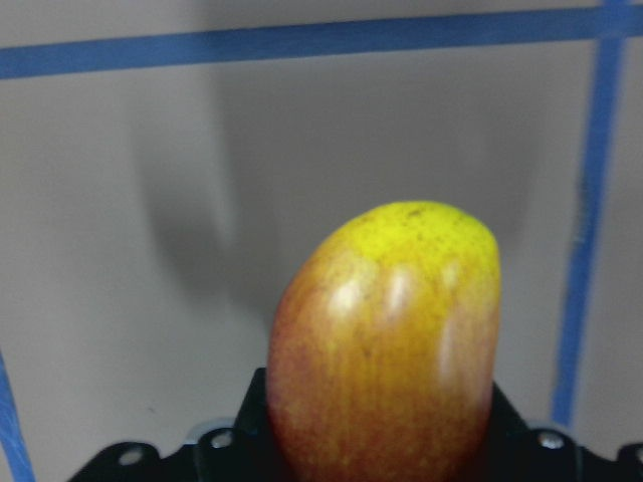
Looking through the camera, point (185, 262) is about 18.3 cm away.
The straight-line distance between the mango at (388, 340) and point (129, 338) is 12.5 cm.
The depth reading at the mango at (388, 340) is 11.5 cm.
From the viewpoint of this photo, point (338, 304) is 11.9 cm away.
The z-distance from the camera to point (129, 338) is 19.3 cm.
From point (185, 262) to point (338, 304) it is 8.8 cm.
